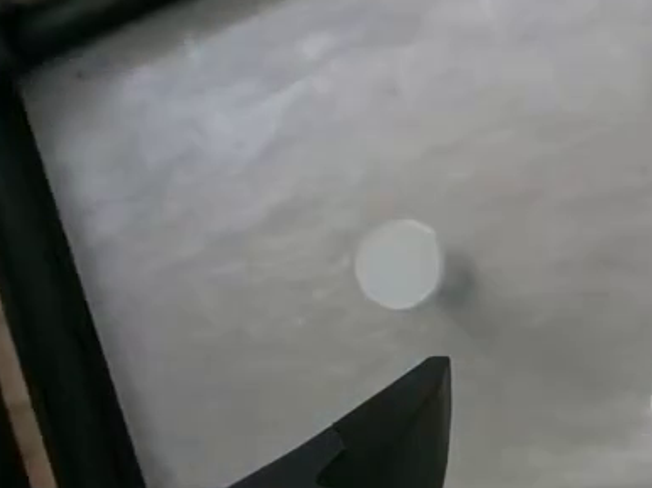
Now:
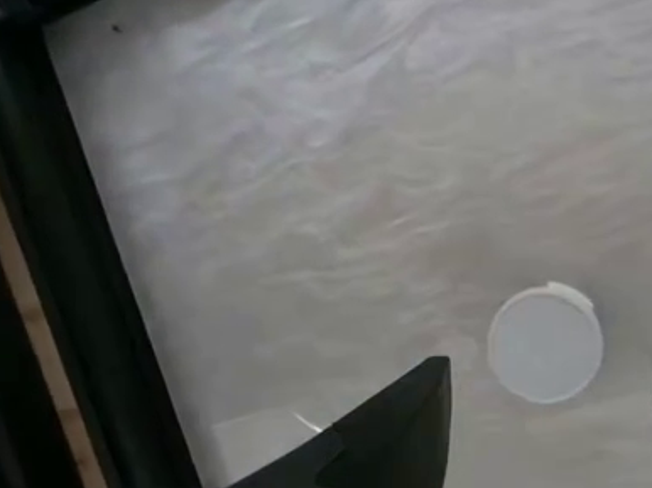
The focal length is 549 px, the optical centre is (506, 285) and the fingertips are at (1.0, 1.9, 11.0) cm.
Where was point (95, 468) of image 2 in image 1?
[42, 460]
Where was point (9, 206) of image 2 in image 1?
out of view
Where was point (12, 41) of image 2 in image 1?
out of view
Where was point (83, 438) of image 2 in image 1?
[33, 430]
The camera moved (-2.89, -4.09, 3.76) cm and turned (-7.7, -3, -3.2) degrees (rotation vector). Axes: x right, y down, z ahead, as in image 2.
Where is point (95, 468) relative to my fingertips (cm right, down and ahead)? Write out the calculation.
Match in image 1: (42, 460)
Lens distortion: small
With the camera's turn undone = (42, 460) rotated by (7.7, 3, 3.2) degrees = (95, 353)
Disparity in y = 353 - 468 = -115 px
Pixels from centre = 353 - 285 = 68 px
Depth = (focal length · move down - pixels from centre · move ahead) / disparity = (549 · (-4.09) - 68 · 3.76) / (-115) = (-2245.41 - 255.68) / (-115) = -2501.09 / (-115) = 21.7 cm
Right of the camera ≈ -16.5 cm
Down from the camera ≈ 7.4 cm
Offset = (right, down, depth) - fingertips = (-16.5, 7.4, 21.7) - (1.0, 1.9, 11.0) = (-17.5, 5.5, 10.7) cm
Is that point where the fingertips would close? no
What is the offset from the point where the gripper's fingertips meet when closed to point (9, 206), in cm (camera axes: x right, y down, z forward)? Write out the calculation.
Match in image 1: out of view, so can't triangulate
Estimated depth ≈ 19.6 cm
Right of the camera ≈ -18.0 cm
Down from the camera ≈ -2.8 cm
Offset = (right, down, depth) - fingertips = (-18.0, -2.8, 19.6) - (1.0, 1.9, 11.0) = (-19.0, -4.7, 8.6) cm
Is that point where the fingertips would close? no
